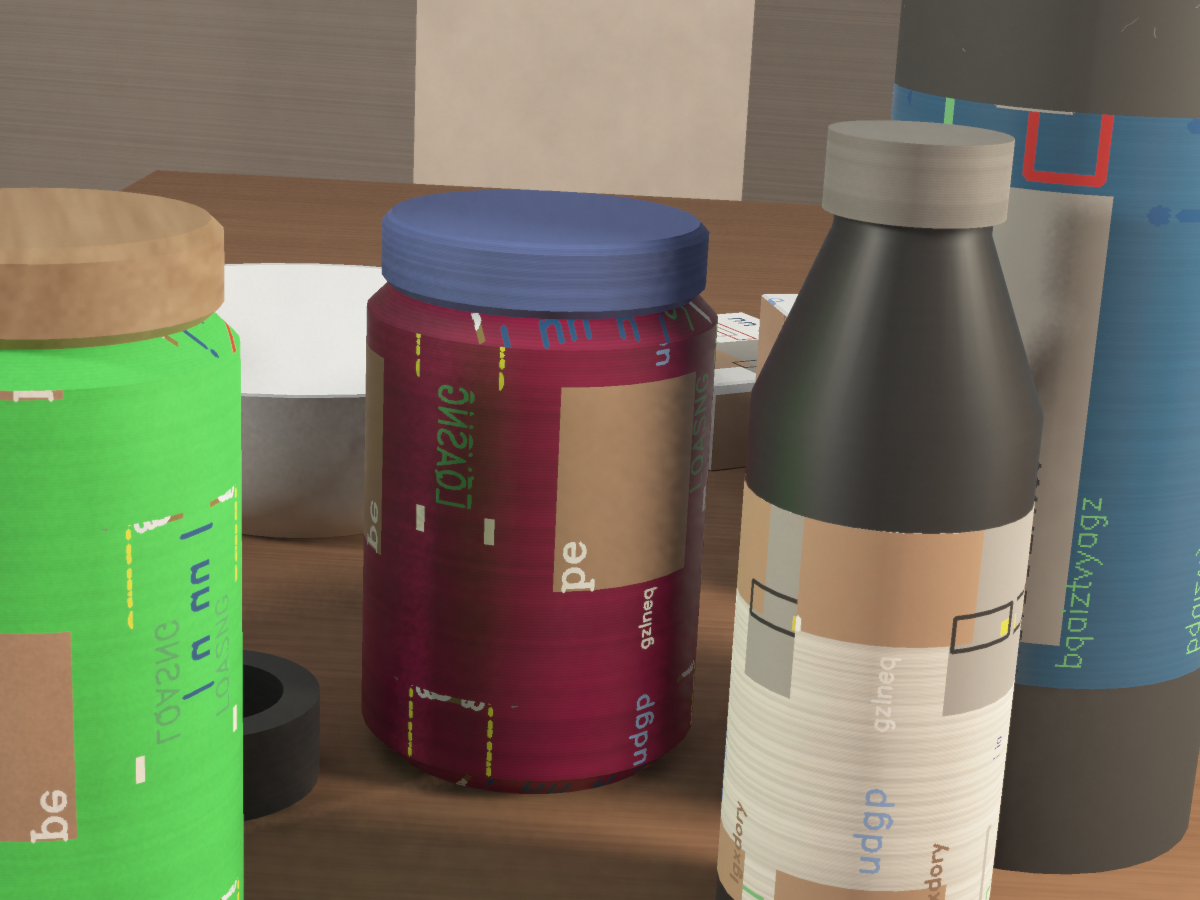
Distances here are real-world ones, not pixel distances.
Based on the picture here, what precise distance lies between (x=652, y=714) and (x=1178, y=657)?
108 millimetres

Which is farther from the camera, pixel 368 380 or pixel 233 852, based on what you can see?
pixel 368 380

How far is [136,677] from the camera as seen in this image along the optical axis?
0.994 ft

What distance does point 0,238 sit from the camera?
0.944ft

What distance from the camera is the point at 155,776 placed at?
0.31 m

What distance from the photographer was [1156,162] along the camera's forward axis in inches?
13.88

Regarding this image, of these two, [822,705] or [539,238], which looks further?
[539,238]

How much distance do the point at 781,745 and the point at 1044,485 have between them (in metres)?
0.08

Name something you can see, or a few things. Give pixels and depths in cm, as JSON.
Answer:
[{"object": "bottle", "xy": [884, 539], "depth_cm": 31.3}]

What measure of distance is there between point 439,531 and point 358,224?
0.67m

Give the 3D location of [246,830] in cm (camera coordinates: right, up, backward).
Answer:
(-7.1, -7.6, -39.5)

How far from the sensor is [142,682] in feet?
1.00

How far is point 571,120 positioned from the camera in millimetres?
1951

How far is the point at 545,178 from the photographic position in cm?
196.8

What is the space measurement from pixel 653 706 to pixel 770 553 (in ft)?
0.33

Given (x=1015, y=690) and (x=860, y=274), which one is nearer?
(x=860, y=274)

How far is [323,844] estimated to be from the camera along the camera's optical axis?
0.39m

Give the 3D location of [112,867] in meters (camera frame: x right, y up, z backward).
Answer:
(-0.076, -0.066, -0.309)
